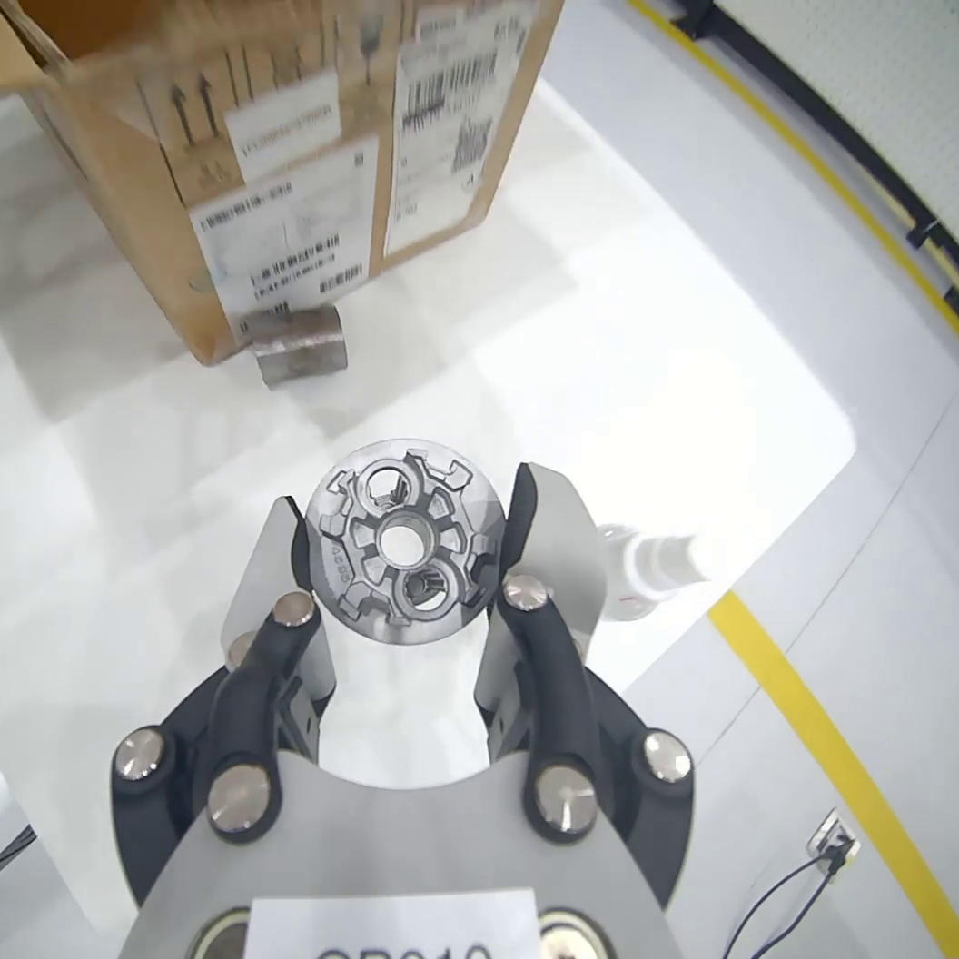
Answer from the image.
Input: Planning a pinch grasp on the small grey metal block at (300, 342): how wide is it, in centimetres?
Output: I'd put it at 5.1 centimetres.
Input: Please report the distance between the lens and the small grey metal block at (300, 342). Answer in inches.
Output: About 9.7 inches from the camera.
